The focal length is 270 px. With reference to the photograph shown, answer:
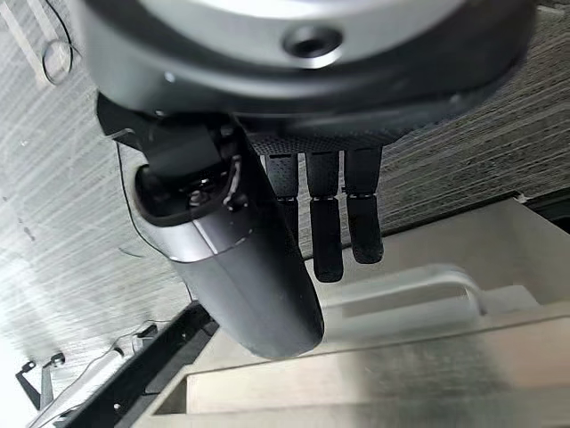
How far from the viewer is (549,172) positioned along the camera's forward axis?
53.5cm

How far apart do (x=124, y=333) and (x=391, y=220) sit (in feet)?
3.811

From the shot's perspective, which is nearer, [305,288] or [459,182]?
[305,288]

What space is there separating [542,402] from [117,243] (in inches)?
43.40

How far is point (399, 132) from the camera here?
8.1 cm

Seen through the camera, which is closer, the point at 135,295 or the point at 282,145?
the point at 282,145

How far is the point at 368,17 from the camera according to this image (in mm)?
41

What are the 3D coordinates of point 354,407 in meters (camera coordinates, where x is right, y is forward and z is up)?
(0.031, 0.119, -0.081)

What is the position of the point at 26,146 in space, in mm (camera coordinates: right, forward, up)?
(-872, 910, 258)

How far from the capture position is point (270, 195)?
6.8 centimetres

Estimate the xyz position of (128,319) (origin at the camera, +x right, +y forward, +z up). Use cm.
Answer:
(-63.1, 110.2, -39.5)

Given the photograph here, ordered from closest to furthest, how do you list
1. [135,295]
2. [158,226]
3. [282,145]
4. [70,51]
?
[158,226] < [282,145] < [70,51] < [135,295]

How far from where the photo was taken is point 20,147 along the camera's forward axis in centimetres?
91.9

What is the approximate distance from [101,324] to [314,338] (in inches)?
55.31

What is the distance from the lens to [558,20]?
45.0cm

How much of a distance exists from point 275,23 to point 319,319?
8.4 centimetres

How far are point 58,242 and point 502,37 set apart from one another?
135.6cm

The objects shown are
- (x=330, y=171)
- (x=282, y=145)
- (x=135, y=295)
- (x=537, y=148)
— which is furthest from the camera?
(x=135, y=295)

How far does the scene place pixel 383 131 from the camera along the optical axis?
0.070m

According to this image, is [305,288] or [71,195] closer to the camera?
[305,288]

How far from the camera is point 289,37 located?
1.65 inches

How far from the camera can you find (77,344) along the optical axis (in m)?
1.310

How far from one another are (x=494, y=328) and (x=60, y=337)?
70.64 inches
